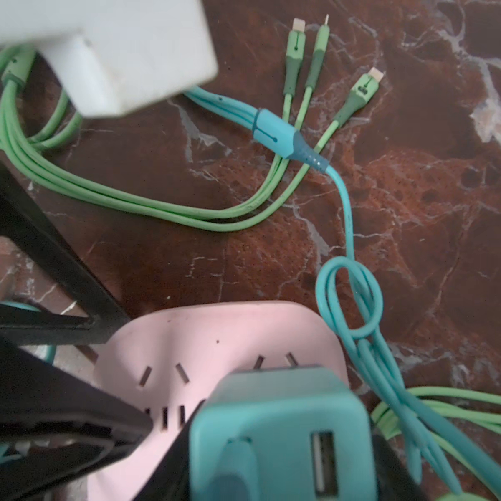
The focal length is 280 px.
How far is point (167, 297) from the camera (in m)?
0.14
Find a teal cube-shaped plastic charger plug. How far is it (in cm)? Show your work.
Location: (279, 433)
Edges: (190, 433), (370, 433)
Size in pixels = 370 − 190 = 180 px
Actual size ≈ 3.9 cm
Depth = focal length × actual size / size in pixels = 280 × 3.9 / 180 = 6.1 cm
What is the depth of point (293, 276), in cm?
14.2
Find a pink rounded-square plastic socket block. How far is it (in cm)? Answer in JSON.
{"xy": [171, 353], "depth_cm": 10.7}
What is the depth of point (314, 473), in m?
0.06
